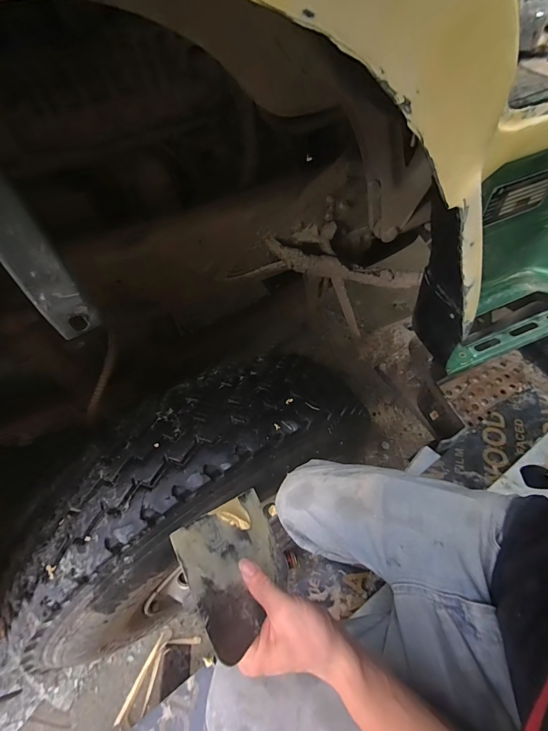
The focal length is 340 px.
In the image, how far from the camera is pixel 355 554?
545 mm

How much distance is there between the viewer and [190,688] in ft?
2.13

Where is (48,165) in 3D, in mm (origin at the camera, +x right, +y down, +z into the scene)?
(-542, -483, 827)

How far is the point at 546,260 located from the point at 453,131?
74.2 cm

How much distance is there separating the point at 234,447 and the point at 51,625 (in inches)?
17.20

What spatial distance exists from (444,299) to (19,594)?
931 millimetres

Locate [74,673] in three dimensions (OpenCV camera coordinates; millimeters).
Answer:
(-678, 1047, 1166)

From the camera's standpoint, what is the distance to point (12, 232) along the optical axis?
20.2 centimetres

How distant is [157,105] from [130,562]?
1.03 m

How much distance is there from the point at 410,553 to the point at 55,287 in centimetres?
52.8

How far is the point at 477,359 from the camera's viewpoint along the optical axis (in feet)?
2.36

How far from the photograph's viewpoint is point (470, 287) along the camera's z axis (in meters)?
0.47

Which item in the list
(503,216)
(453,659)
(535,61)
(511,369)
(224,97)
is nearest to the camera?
(453,659)

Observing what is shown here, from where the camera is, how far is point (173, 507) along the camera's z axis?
59.1 centimetres

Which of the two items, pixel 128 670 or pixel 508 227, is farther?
pixel 128 670

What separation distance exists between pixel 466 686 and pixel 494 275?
822mm

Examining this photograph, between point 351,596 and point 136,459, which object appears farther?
point 351,596

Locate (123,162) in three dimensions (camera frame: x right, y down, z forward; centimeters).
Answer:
(-39.5, -53.5, 90.5)

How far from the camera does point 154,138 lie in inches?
35.40

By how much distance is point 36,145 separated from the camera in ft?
2.63

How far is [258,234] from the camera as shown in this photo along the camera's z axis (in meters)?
1.01

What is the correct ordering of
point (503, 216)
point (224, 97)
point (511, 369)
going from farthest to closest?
point (511, 369) > point (224, 97) > point (503, 216)

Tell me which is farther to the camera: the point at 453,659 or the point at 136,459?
the point at 136,459
